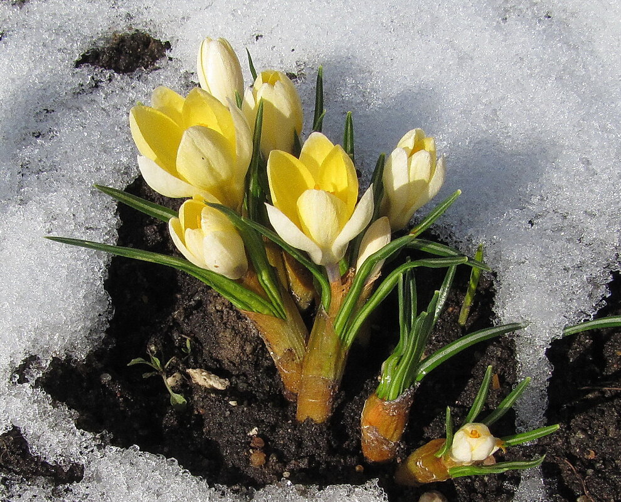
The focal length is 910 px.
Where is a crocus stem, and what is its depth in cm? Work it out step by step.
Pixel: (281, 339)
Edge pixels: (250, 271), (294, 399)
Apparent size = sqrt((294 - 250)^2 + (399 - 271)^2) = 135 px
True size ≈ 3.8 cm
Distance from the camera = focal length * true size / apparent size = 910 * 3.8 / 135 = 25.6 cm
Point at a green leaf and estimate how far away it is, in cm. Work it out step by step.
Pixel: (186, 267)
Edge pixels: (47, 237), (273, 308)
Apparent size = sqrt((273 - 47)^2 + (308 - 237)^2) = 237 px
True size ≈ 6.2 cm
Distance from the camera = focal length * true size / apparent size = 910 * 6.2 / 237 = 23.8 cm
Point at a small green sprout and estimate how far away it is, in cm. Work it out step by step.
Pixel: (162, 373)
Edge pixels: (142, 357), (184, 408)
Apparent size = sqrt((184 - 142)^2 + (408 - 357)^2) = 66 px
True size ≈ 2.0 cm
Distance from the camera = focal length * true size / apparent size = 910 * 2.0 / 66 = 27.6 cm
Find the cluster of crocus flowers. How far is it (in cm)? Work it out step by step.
Pixel: (301, 239)
Edge pixels: (166, 88), (483, 461)
Apparent size = sqrt((483 - 166)^2 + (461 - 88)^2) = 490 px
True size ≈ 12.6 cm
Distance from the camera = focal length * true size / apparent size = 910 * 12.6 / 490 = 23.4 cm
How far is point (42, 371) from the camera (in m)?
0.263
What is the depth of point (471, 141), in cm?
31.4
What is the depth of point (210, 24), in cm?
35.1
